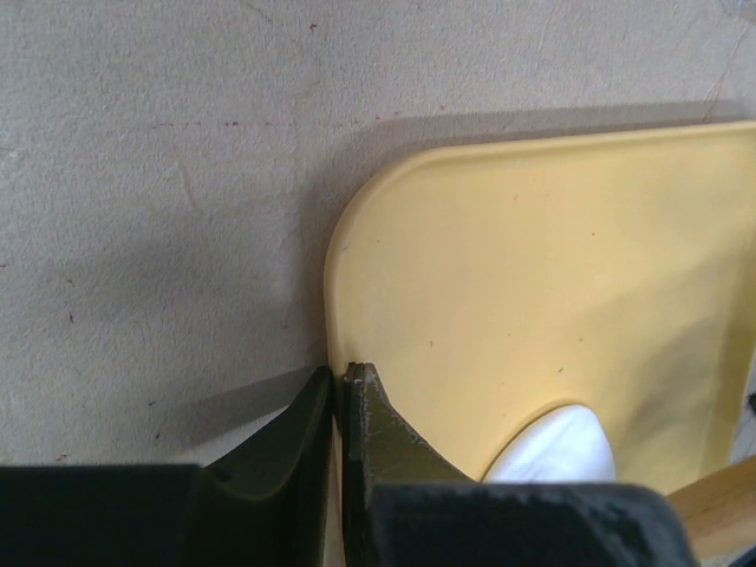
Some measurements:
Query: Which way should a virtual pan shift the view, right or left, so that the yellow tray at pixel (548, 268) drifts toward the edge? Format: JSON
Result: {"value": "left"}
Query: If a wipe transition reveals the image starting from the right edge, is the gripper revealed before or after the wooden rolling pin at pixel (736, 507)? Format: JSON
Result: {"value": "after"}
